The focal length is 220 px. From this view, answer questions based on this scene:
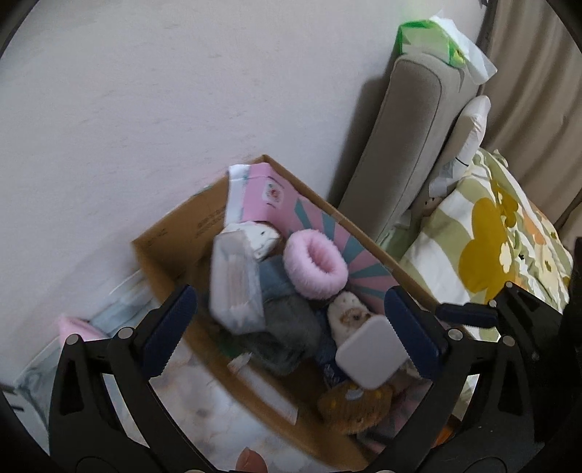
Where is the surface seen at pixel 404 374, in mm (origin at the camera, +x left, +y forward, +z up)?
(-116, 171, -148)

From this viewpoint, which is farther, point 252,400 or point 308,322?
point 308,322

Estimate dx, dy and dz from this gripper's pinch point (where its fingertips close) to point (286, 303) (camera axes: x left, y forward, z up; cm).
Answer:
(0.5, 8.9, -4.0)

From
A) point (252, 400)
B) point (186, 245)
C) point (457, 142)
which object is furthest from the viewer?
point (457, 142)

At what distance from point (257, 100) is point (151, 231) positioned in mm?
172

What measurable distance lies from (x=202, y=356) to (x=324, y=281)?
129 mm

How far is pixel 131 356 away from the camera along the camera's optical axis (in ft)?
0.172

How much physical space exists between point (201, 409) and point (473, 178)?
74.8cm

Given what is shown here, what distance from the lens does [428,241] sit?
449 millimetres

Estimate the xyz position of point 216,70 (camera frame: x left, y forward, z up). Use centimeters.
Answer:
(6.1, 14.3, 13.2)

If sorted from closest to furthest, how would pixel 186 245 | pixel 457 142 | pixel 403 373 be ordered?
pixel 403 373, pixel 186 245, pixel 457 142

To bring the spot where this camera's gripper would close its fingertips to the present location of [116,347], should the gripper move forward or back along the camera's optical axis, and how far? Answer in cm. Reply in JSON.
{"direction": "back", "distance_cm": 7.7}

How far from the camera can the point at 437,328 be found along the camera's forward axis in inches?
2.68

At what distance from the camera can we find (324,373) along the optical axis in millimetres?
208

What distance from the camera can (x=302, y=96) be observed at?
0.770 ft

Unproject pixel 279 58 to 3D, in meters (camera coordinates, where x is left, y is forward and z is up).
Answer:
(0.012, 0.172, 0.169)

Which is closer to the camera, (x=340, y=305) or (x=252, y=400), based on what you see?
(x=252, y=400)

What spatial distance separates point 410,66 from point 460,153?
1.030 feet

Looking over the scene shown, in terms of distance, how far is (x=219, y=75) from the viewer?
0.149 metres

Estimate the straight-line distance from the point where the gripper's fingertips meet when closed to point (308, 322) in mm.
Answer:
100

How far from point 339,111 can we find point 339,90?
4.0 cm

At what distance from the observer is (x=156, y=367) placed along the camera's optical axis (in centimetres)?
6.2

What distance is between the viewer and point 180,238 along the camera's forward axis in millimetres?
231

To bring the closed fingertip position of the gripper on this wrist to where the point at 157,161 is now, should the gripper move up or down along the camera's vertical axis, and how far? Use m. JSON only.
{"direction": "up", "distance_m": 0.095}

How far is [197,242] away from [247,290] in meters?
0.099

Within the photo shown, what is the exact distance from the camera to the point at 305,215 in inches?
9.41
